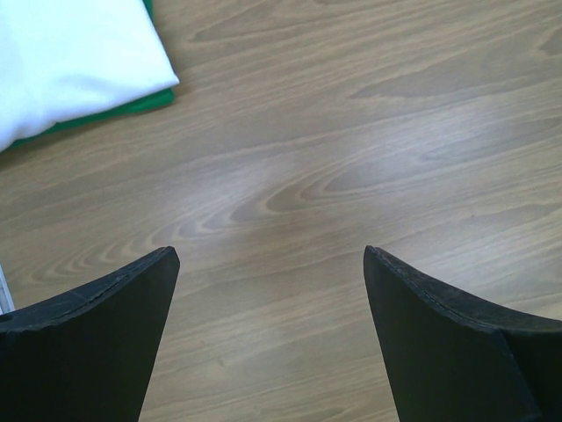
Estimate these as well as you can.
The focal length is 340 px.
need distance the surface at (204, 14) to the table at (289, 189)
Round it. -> 18 centimetres
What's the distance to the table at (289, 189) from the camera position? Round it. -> 32 centimetres
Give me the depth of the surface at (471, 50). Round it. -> 32 centimetres
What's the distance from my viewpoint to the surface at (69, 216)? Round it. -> 32 centimetres
